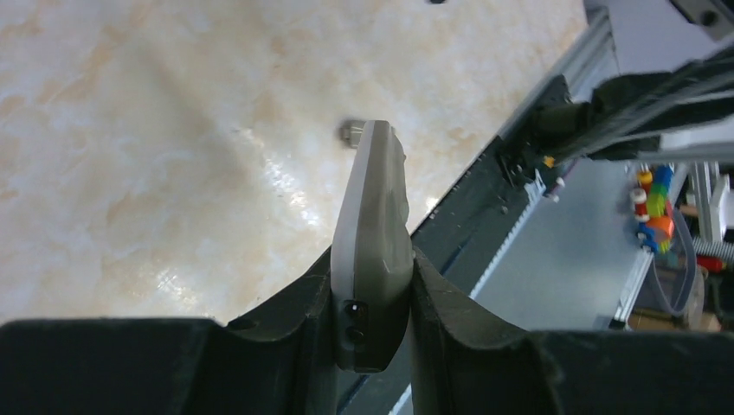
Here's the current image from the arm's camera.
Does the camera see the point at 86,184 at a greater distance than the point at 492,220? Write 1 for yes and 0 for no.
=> 0
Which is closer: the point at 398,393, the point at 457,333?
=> The point at 457,333.
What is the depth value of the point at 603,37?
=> 63.1 centimeters.
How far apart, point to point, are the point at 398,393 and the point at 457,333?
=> 34.3 centimeters.
